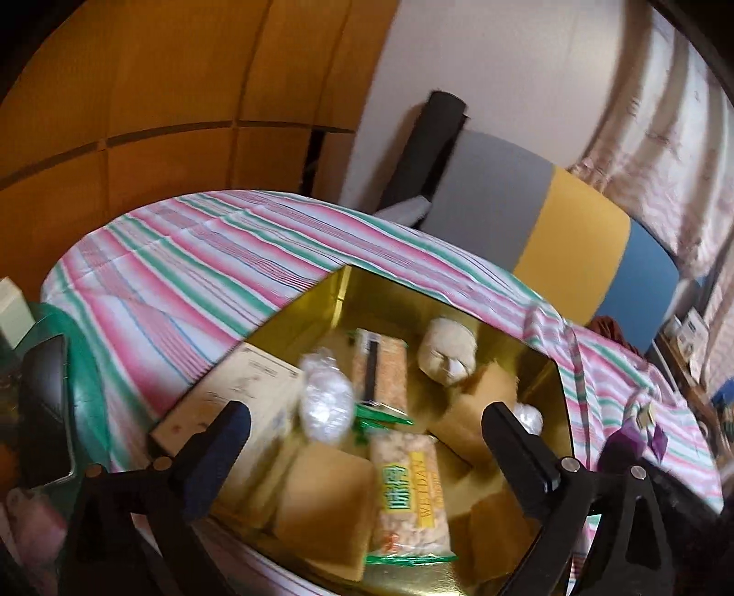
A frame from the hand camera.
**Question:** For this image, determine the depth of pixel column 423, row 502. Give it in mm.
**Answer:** 147 millimeters.

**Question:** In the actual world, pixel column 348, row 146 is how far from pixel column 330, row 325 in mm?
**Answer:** 1190 millimeters.

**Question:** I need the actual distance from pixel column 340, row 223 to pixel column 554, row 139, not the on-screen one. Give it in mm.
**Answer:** 1069 millimeters.

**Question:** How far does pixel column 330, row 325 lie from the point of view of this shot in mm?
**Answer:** 305 millimeters.

